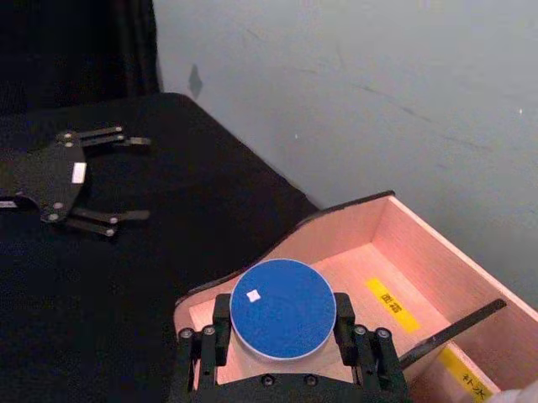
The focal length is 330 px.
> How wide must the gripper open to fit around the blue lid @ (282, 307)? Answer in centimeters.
4.7 cm
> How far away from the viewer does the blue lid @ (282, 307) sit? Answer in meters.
0.147 m
